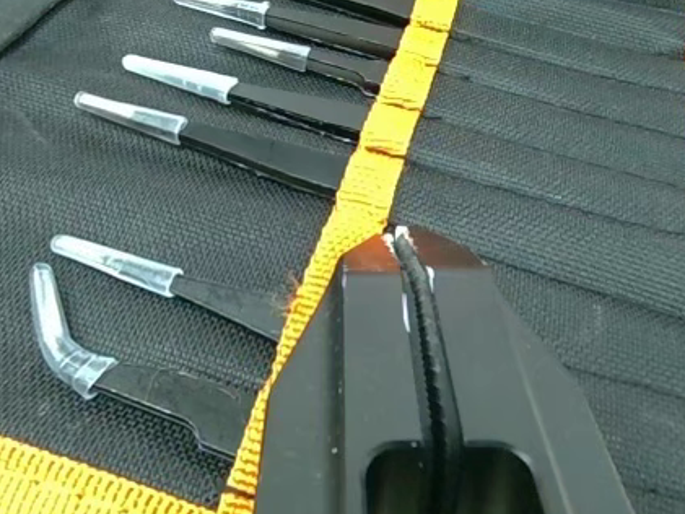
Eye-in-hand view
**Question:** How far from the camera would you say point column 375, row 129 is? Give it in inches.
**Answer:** 5.0 in.

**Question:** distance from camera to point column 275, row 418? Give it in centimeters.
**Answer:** 6.3 cm.

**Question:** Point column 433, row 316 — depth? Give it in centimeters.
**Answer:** 7.3 cm.

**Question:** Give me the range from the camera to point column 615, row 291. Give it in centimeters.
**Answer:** 10.8 cm.

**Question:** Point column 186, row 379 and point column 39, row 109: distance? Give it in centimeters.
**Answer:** 7.0 cm.

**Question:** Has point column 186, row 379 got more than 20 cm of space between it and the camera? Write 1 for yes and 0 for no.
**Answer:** 0

